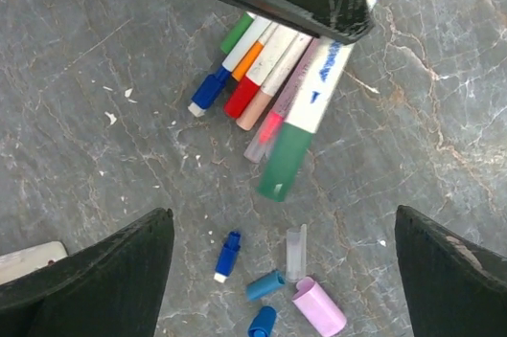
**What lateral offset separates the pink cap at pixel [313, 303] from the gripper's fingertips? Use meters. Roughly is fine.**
0.02 right

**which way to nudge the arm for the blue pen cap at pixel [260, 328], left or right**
left

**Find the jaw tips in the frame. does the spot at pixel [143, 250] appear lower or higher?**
lower

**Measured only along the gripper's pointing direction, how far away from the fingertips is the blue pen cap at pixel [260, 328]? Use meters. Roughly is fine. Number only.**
0.02

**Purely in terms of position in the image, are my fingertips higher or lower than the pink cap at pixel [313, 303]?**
higher

